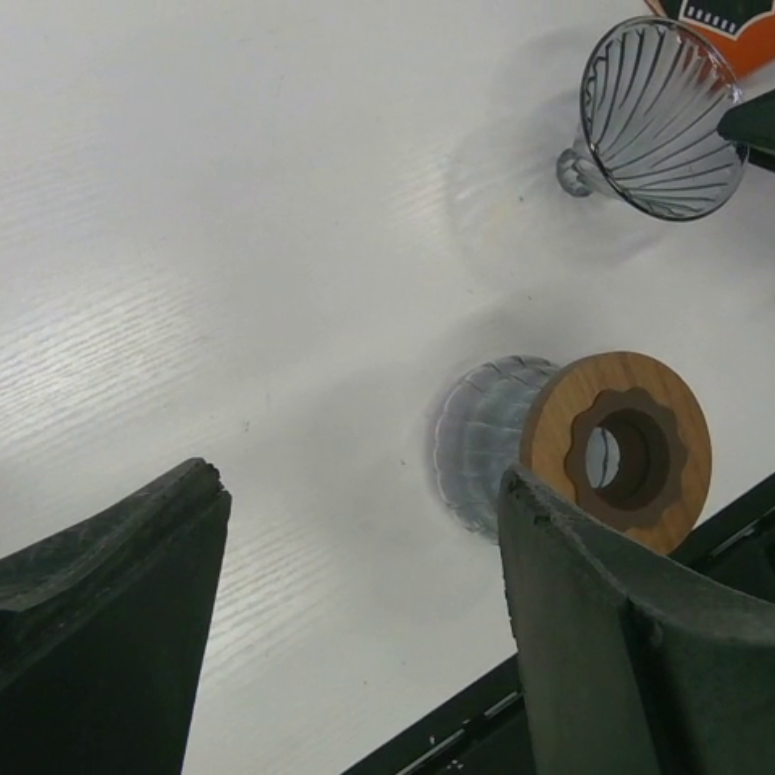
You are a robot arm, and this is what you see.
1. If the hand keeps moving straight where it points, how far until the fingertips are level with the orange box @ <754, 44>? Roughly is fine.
37 cm.
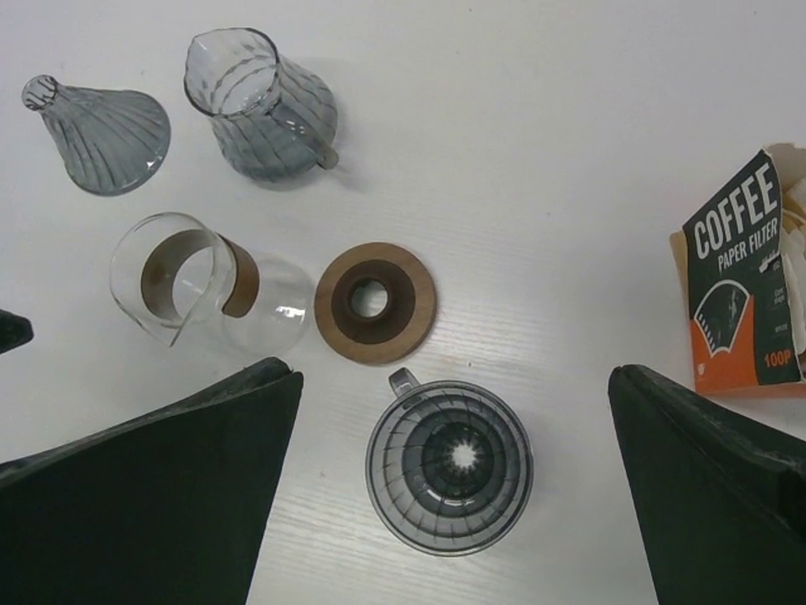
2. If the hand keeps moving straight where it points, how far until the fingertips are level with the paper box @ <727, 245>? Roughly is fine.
18 cm.
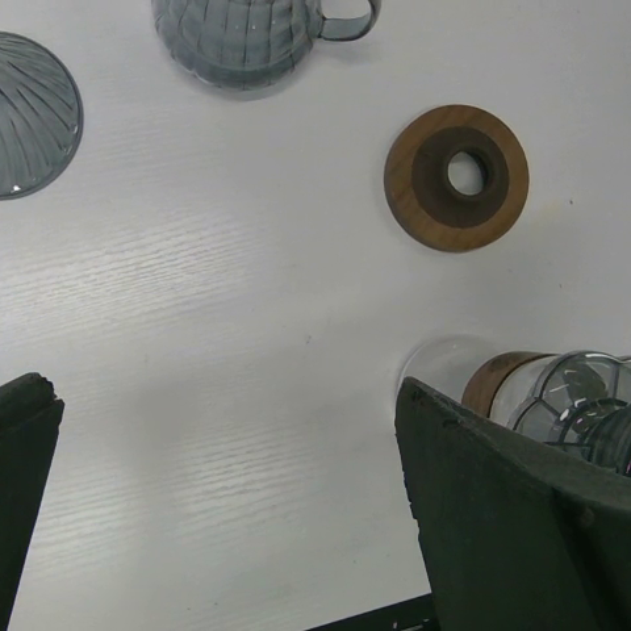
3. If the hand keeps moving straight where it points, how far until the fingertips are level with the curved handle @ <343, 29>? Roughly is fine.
32 cm.
